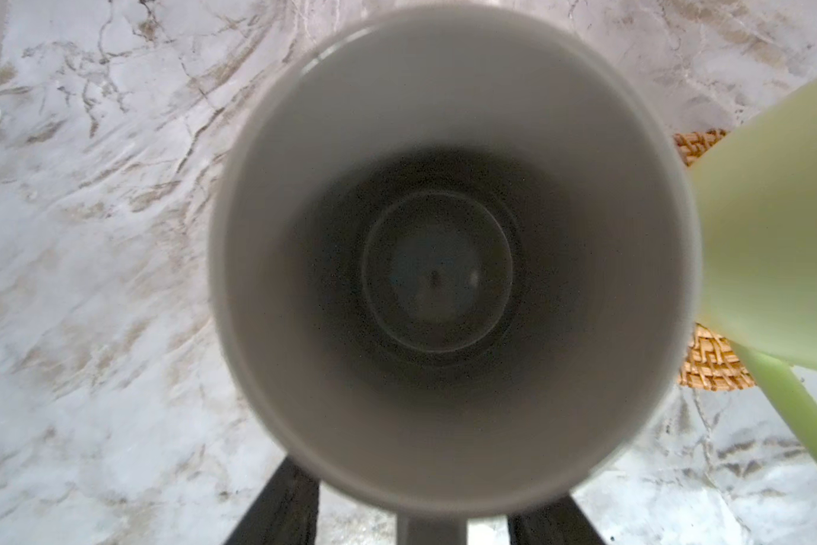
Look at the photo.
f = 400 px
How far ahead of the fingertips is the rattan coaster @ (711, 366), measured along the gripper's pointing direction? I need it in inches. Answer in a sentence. The axial distance from the jaws to the rattan coaster @ (711, 366) is 2.6 inches.
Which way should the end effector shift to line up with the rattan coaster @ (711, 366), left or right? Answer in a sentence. In the photo, the rattan coaster @ (711, 366) is found to the right of the gripper.
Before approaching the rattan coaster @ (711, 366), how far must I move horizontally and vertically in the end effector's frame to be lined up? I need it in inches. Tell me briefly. Shift 5.1 inches to the right and 1.4 inches down.
